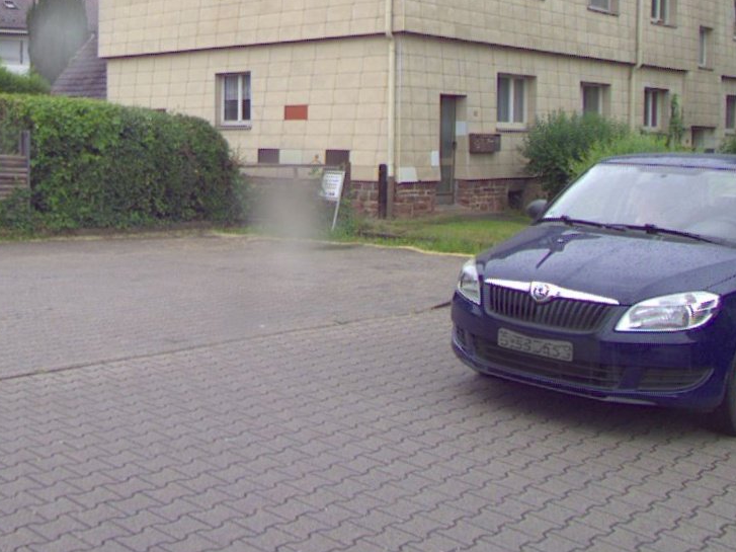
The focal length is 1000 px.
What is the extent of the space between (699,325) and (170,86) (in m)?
17.0

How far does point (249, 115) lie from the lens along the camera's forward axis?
21248mm

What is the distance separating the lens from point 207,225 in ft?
57.9

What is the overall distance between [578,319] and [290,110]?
14135 mm

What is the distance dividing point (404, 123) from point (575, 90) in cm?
652

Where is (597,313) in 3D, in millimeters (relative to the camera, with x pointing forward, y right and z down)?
(5616, 1147, 171)

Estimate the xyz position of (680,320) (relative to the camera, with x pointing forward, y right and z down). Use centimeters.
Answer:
(575, 158, 20)

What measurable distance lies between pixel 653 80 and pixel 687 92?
237cm

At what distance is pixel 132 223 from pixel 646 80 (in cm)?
1490

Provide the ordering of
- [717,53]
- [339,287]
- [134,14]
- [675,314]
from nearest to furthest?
[675,314], [339,287], [134,14], [717,53]

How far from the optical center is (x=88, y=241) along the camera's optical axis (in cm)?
1426

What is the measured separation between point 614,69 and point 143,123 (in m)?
12.5

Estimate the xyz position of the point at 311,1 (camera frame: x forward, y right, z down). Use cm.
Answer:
(1849, -103, -488)

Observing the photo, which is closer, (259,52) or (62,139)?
(62,139)

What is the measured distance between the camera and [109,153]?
1575 centimetres

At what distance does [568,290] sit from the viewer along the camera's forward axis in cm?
579

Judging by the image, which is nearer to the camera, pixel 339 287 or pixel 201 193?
pixel 339 287

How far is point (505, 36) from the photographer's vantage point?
66.2 feet

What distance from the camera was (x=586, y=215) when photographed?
7013 millimetres

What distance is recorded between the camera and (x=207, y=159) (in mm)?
17679

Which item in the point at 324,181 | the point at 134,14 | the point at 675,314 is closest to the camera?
the point at 675,314

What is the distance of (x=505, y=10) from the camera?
65.9 ft
